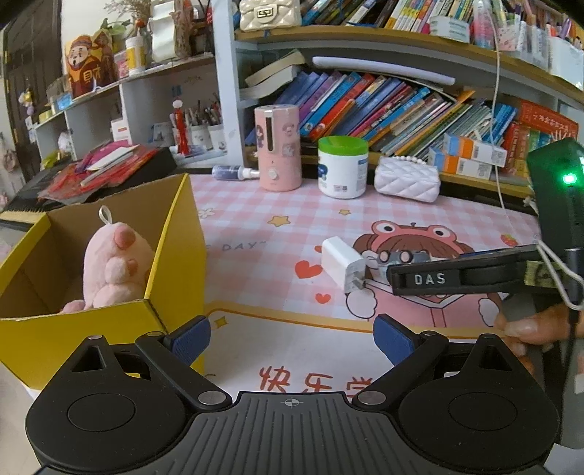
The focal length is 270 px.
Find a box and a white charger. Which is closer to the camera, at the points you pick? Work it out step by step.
Box: at (463, 147), depth ≈ 47.2 cm
White charger: at (341, 261), depth ≈ 28.8 cm
Depths: 28.8 < 47.2
Closer to the camera: white charger
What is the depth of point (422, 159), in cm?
56.0
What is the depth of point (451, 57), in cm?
42.8
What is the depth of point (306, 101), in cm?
57.0
